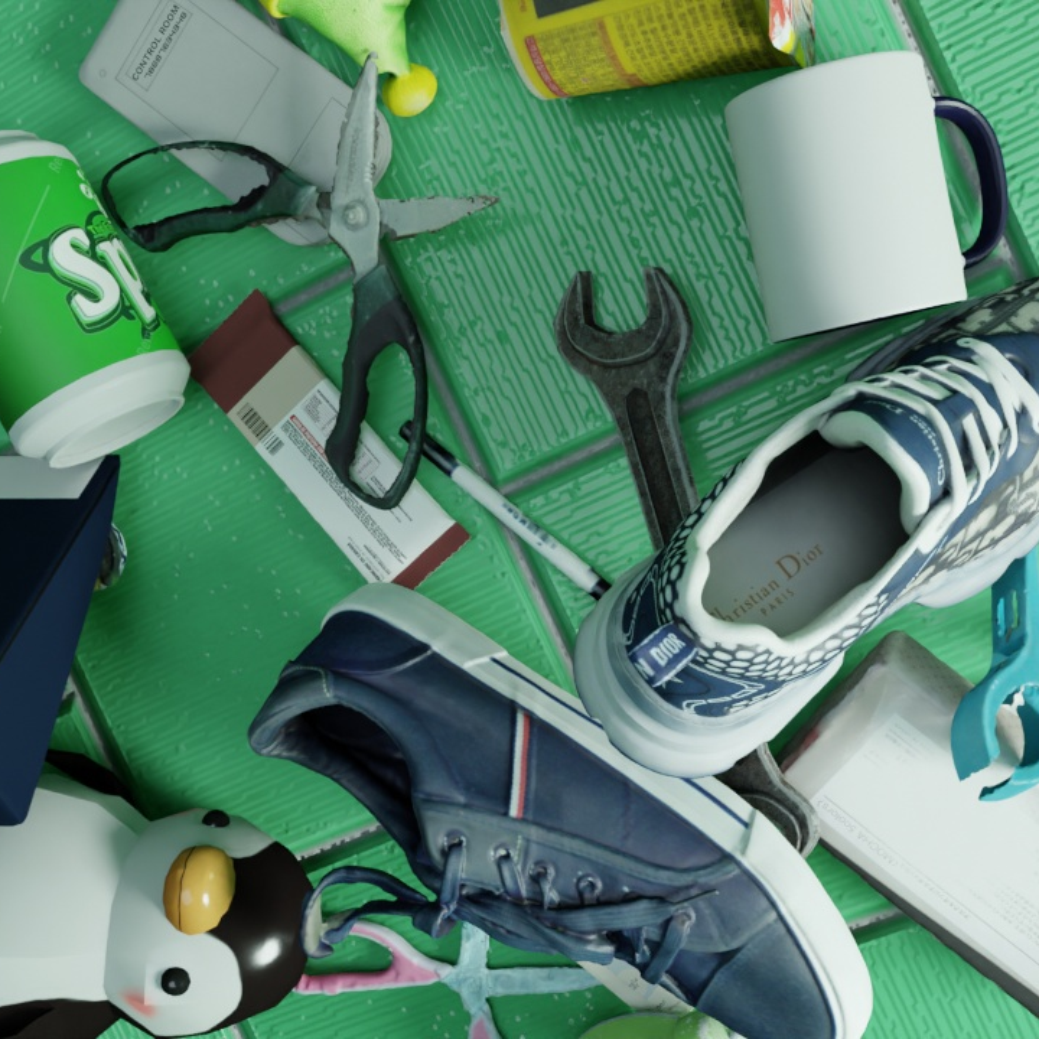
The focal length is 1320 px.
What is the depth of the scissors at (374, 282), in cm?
60.6
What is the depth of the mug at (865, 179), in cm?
53.6
